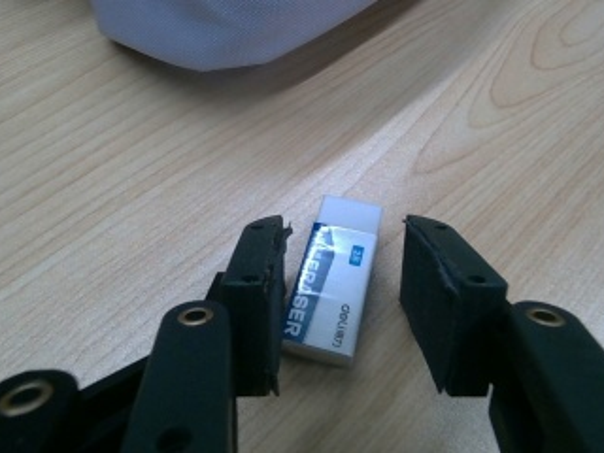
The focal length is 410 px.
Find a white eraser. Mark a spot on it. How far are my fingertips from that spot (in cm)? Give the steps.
Where the fingertips would meet: pixel (338, 253), depth: about 11.4 cm
White eraser: pixel (333, 278), depth: about 10.5 cm
Forward = object depth - fingertip depth = 10.5 - 11.4 = -0.9 cm
Right of the fingertips: about -0.2 cm
Down from the fingertips: about 0.6 cm
Straight-line distance = sqrt(forward^2 + right^2 + down^2) = sqrt((-0.9)^2 + (-0.2)^2 + 0.6^2) = 1.1 cm
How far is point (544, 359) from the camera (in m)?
0.056
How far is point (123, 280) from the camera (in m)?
0.114
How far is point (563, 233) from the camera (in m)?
0.121
